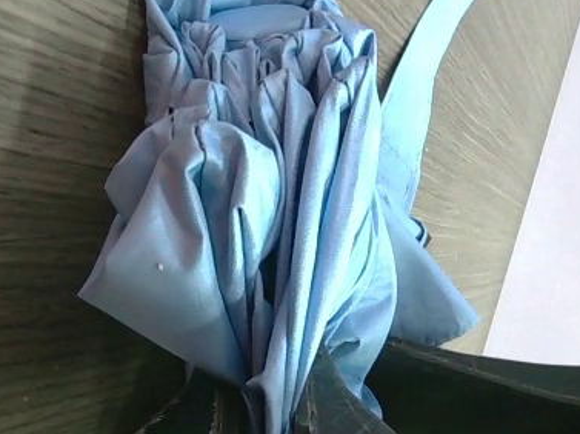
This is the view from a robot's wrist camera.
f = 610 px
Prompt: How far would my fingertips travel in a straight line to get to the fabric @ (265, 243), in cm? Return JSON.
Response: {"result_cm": 5.4}

